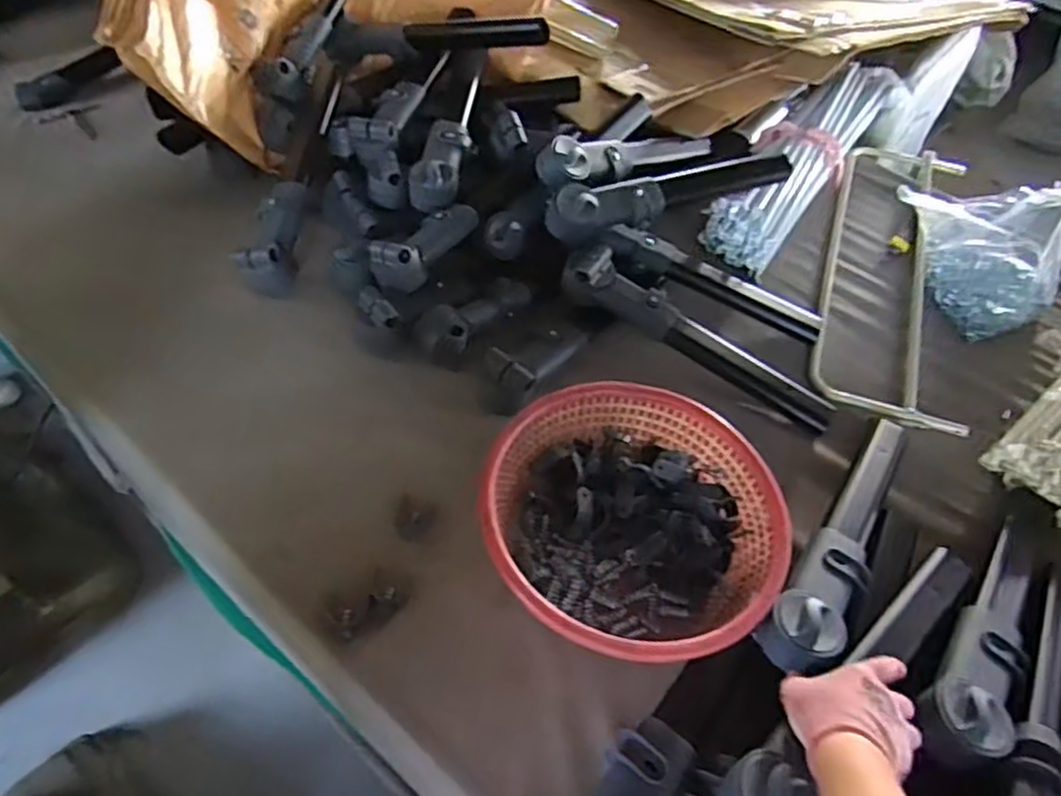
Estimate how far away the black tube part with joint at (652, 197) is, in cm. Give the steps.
Opposite edges: (544, 225), (782, 153)
True size: about 34.9 cm
Size in pixels = sqrt((782 - 544)^2 + (225 - 153)^2) = 249 px
Focal length: about 700 px
Distance from the camera = focal length * true size / size in pixels = 700 * 34.9 / 249 = 98.1 cm
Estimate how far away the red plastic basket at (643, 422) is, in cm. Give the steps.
Opposite edges: (480, 522), (791, 522)
True size: about 32.2 cm
Size in pixels = 791 - 480 = 311 px
Distance from the camera = focal length * true size / size in pixels = 700 * 32.2 / 311 = 72.5 cm
